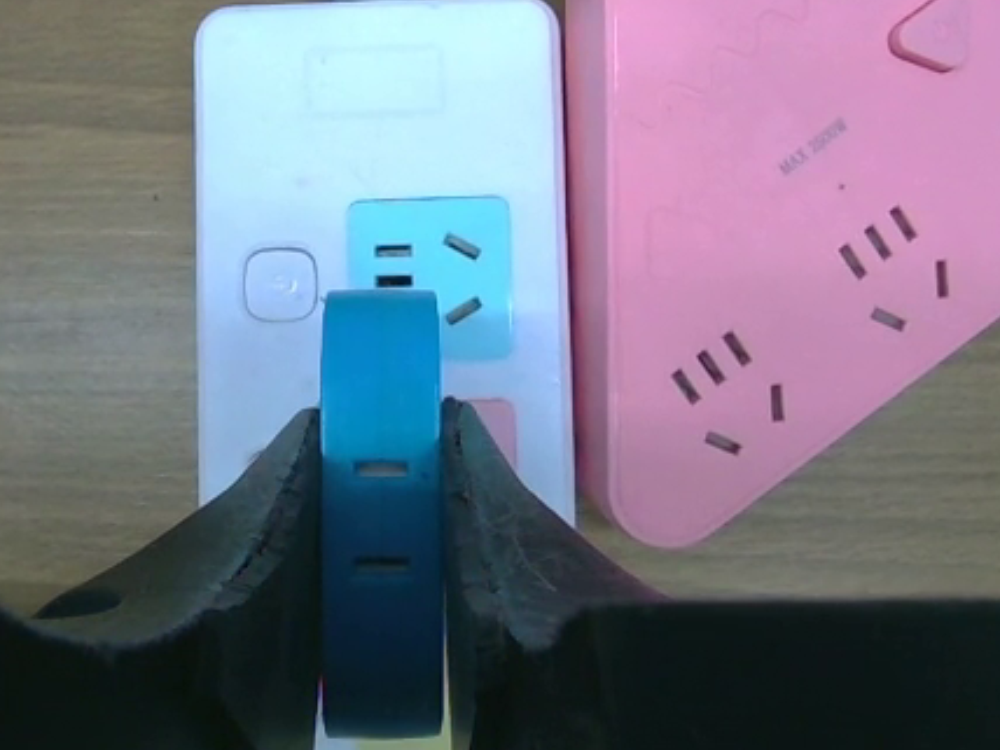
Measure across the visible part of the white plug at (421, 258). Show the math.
True size ≈ 7.6 cm
Endpoints: (196, 262), (563, 257)
Size in the image = √((563 - 196)² + (262 - 257)²) = 367 px
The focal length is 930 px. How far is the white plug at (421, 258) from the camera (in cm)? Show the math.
Depth = focal length × true size / size in the image = 930 × 7.6 / 367 = 19.3 cm
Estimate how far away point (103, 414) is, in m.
0.221
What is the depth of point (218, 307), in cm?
19.1
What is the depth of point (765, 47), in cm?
17.9
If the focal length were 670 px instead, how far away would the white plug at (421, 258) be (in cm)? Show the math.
Depth = focal length × true size / size in the image = 670 × 7.6 / 367 = 13.9 cm
